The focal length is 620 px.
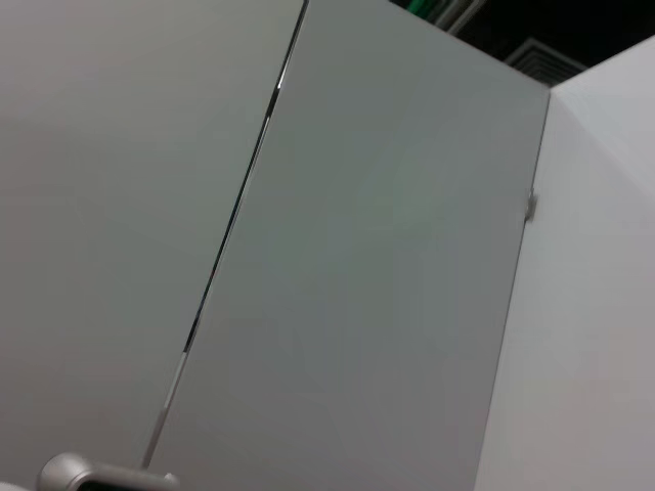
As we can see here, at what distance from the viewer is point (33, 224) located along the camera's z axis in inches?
26.33

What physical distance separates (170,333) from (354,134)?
34.1 centimetres

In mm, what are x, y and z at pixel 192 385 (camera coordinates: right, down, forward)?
(-161, 157, 709)

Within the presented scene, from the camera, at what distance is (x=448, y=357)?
33.04 inches

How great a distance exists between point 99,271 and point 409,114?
444 mm

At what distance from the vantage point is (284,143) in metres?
0.773

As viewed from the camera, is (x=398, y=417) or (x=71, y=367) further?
(x=398, y=417)

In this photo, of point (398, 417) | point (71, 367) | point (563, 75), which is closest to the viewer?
point (71, 367)

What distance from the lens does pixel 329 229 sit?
31.01 inches

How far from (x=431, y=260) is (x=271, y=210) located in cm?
23.2

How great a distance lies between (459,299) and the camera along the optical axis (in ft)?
2.799

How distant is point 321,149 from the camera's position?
0.791 m

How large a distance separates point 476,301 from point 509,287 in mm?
59

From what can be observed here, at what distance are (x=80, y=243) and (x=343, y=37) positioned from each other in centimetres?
41.7

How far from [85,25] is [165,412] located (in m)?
0.446

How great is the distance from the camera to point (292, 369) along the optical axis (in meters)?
0.754

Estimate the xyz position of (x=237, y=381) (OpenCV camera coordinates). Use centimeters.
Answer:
(-11.3, 15.7, 72.8)

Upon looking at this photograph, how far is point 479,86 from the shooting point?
34.91 inches

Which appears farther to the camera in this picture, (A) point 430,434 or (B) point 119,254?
(A) point 430,434

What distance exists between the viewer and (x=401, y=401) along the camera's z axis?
80.6 centimetres

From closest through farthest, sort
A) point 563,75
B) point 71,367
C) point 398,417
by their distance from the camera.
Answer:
point 71,367 < point 398,417 < point 563,75

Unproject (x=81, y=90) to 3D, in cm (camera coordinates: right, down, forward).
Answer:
(-28.2, -17.5, 69.8)

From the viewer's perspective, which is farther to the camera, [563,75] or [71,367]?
[563,75]
